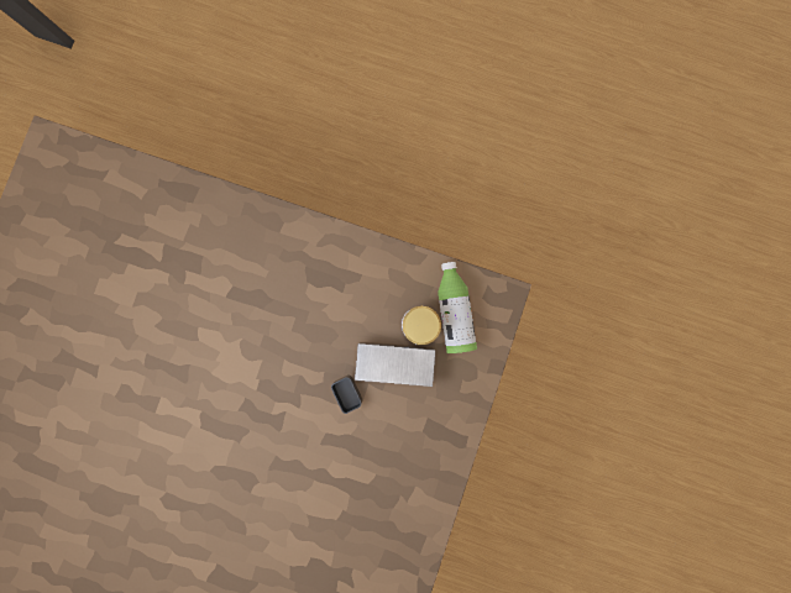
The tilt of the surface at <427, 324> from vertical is 90 deg.
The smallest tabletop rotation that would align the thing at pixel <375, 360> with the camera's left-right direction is 5 deg.
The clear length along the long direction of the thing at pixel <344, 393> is 2.5 inches.
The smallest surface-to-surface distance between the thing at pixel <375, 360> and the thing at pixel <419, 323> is 0.4 inches.
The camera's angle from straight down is 3 deg.
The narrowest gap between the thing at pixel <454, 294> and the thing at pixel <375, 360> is 1.0 inches.
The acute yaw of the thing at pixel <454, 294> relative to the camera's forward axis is 9 deg.
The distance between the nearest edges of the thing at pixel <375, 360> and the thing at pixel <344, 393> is 0.5 inches.
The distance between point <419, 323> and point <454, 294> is 4.1 inches.
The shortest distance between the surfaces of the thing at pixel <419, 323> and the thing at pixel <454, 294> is 0.5 inches.
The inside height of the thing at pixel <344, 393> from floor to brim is 1.3 inches.
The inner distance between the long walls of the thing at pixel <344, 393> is 1.6 inches.
